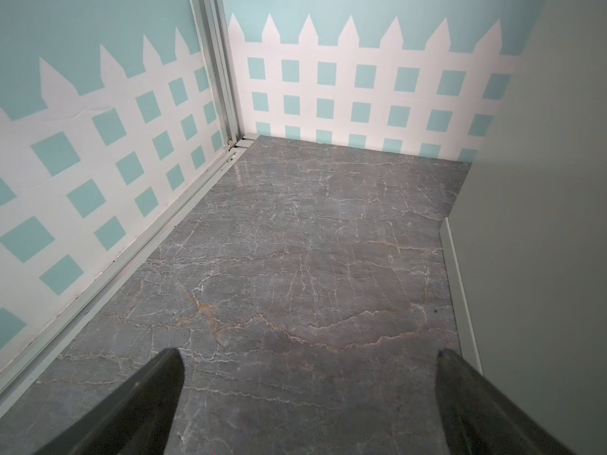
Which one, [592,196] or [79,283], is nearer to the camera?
[592,196]

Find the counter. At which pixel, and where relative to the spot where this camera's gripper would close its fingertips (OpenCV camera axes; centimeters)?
(567,236), offset (12.0, -4.4, 1.9)

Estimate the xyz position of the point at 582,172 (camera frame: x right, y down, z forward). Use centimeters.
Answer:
(12.5, -2.3, 11.2)

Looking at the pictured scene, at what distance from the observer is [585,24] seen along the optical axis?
120 millimetres

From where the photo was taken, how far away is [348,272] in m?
0.244

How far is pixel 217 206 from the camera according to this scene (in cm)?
31.5

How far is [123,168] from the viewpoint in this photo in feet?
1.020

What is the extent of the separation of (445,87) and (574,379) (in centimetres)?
36.6

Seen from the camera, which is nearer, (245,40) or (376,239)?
(376,239)

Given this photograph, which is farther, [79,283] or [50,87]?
[79,283]

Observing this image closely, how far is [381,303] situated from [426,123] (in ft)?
0.994

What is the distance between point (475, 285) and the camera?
19.0 centimetres

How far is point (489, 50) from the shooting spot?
0.320 m

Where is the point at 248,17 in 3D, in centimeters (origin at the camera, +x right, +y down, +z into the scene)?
(-8.3, -29.8, 37.6)

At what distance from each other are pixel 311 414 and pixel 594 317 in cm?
15.1

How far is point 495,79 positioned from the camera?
1.102 feet

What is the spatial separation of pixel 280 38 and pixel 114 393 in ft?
1.445

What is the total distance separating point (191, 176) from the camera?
16.70 inches
